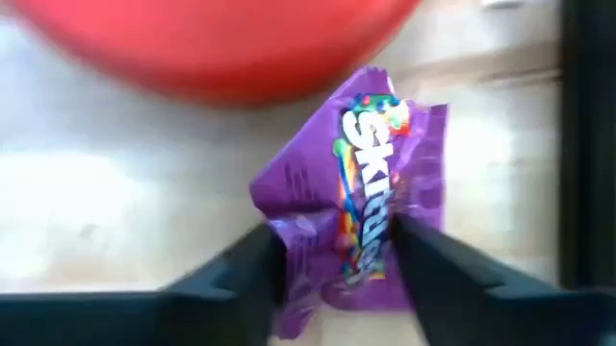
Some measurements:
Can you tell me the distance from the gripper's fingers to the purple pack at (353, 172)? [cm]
3.3 centimeters
